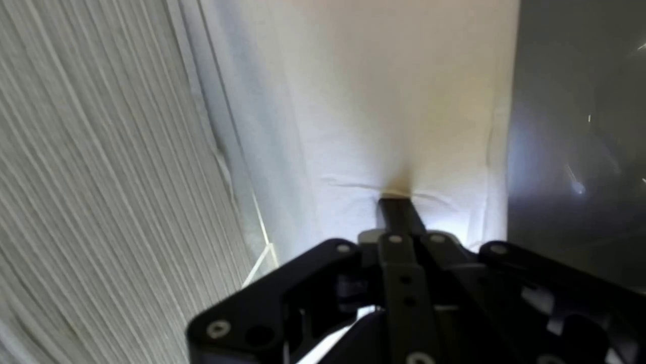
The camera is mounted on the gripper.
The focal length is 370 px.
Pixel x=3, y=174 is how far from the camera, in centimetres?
Approximately 9.5 cm
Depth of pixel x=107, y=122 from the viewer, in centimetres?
Approximately 12.3 cm
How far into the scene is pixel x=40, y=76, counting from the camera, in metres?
Approximately 0.103 m
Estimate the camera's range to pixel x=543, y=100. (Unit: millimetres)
Approximately 290 mm
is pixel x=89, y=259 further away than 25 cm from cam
No
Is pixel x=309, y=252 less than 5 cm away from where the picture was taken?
No
